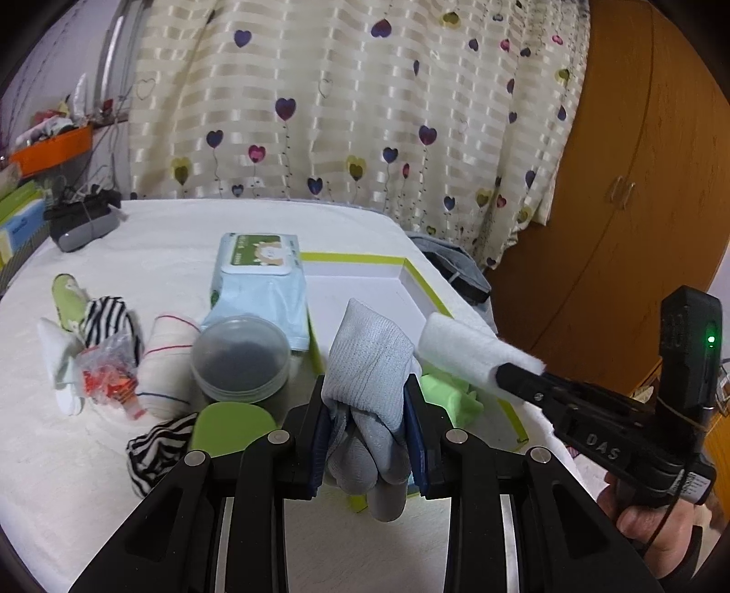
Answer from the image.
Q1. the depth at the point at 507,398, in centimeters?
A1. Roughly 18.6 cm from the viewpoint.

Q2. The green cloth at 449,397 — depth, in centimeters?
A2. Looks like 21.5 cm.

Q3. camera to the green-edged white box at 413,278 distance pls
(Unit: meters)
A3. Estimated at 0.365 m.

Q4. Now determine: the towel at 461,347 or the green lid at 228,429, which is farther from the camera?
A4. I think the towel.

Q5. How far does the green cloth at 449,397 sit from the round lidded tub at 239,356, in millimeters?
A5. About 163 mm, straight-line.

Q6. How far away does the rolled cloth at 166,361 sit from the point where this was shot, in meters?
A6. Approximately 0.161 m.

